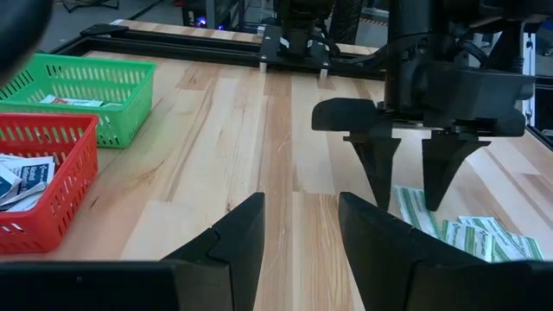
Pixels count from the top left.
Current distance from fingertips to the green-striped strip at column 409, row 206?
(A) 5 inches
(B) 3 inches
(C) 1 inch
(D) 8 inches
D
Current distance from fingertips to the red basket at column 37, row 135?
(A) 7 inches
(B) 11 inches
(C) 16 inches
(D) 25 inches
B
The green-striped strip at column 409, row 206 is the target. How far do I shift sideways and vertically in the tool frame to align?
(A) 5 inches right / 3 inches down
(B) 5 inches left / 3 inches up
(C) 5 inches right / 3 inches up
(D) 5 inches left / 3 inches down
A
